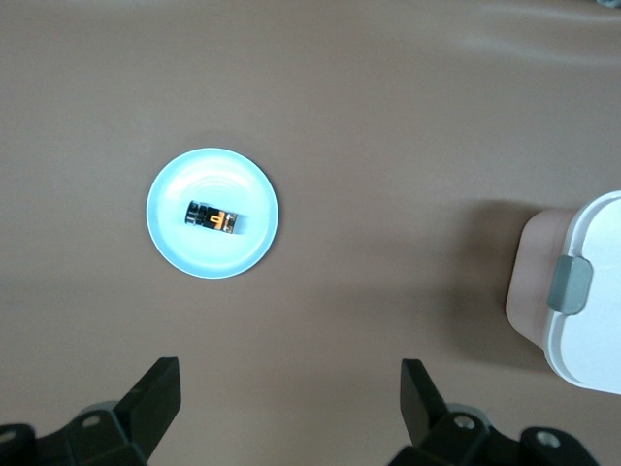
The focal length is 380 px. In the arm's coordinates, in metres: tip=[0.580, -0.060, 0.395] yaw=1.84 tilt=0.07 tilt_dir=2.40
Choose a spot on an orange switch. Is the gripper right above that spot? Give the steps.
Orange switch: pixel (214, 217)
Going straight down, the gripper lands at: (291, 265)
Offset right in the picture ≈ -0.103 m
Offset up in the picture ≈ 0.073 m
Picture right, in the arm's axes = (cos(yaw), sin(yaw)) = (cos(1.84), sin(1.84)) = (-0.266, 0.964)
Picture up, in the arm's axes = (-sin(yaw), cos(yaw)) = (-0.964, -0.266)
Move = offset right × picture right + offset up × picture up = -0.103 × (-0.266, 0.964) + 0.073 × (-0.964, -0.266) = (-0.043, -0.119) m
New position = tip + move = (0.580, -0.060) + (-0.043, -0.119) = (0.537, -0.179) m
Length of the move = √((-0.043)² + (-0.119)²) = 0.127 m
Lined up (within 0.02 m)? 0.127 ≥ 0.02, so no
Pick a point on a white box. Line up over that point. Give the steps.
White box: pixel (594, 291)
Going straight down, the gripper lands at: (291, 265)
Offset right in the picture ≈ 0.345 m
Offset up in the picture ≈ -0.020 m
Picture right, in the arm's axes = (cos(yaw), sin(yaw)) = (cos(1.84), sin(1.84)) = (-0.266, 0.964)
Picture up, in the arm's axes = (-sin(yaw), cos(yaw)) = (-0.964, -0.266)
Move = offset right × picture right + offset up × picture up = 0.345 × (-0.266, 0.964) + (-0.020) × (-0.964, -0.266) = (-0.072, 0.338) m
New position = tip + move = (0.580, -0.060) + (-0.072, 0.338) = (0.508, 0.278) m
Length of the move = √((-0.072)² + 0.338²) = 0.346 m
Lined up already (within 0.02 m)? 0.346 ≥ 0.02, so no
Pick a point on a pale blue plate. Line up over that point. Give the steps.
Pale blue plate: pixel (175, 248)
Going straight down, the gripper lands at: (291, 265)
Offset right in the picture ≈ -0.169 m
Offset up in the picture ≈ 0.031 m
Picture right, in the arm's axes = (cos(yaw), sin(yaw)) = (cos(1.84), sin(1.84)) = (-0.266, 0.964)
Picture up, in the arm's axes = (-sin(yaw), cos(yaw)) = (-0.964, -0.266)
Move = offset right × picture right + offset up × picture up = -0.169 × (-0.266, 0.964) + 0.031 × (-0.964, -0.266) = (0.015, -0.171) m
New position = tip + move = (0.580, -0.060) + (0.015, -0.171) = (0.595, -0.231) m
Length of the move = √(0.015² + (-0.171)²) = 0.172 m
Lined up already (within 0.02 m)? 0.172 ≥ 0.02, so no
